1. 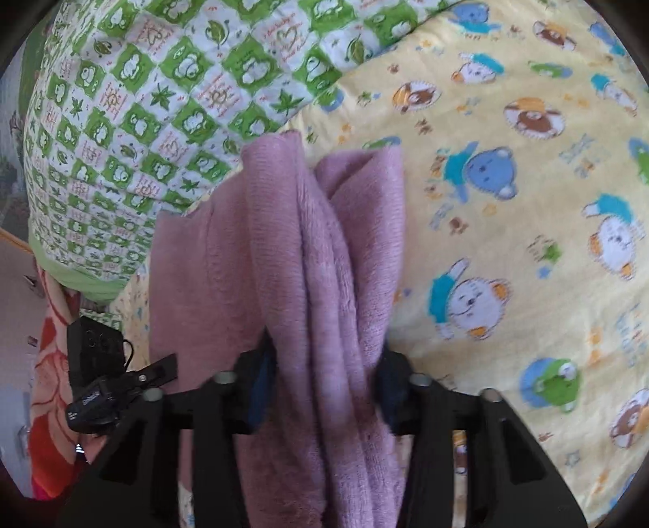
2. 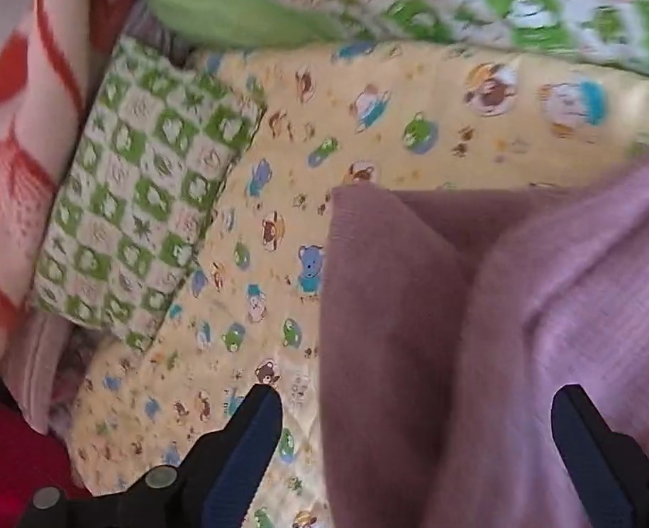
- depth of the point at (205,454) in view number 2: 3.3 inches
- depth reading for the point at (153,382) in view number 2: 18.8 inches
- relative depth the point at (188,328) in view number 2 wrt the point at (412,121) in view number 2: 8.0 inches
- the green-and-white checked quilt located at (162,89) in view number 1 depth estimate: 5.6 inches
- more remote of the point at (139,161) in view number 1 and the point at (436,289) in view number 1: the point at (139,161) in view number 1
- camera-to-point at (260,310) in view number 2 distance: 13.7 inches
